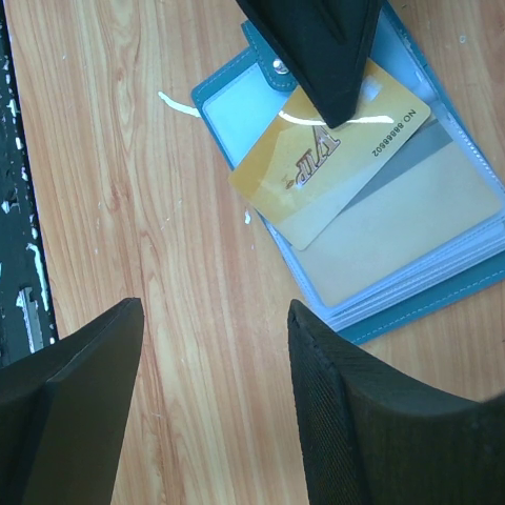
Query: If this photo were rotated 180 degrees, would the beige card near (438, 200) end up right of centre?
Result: no
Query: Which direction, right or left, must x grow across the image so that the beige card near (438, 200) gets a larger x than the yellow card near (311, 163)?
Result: right
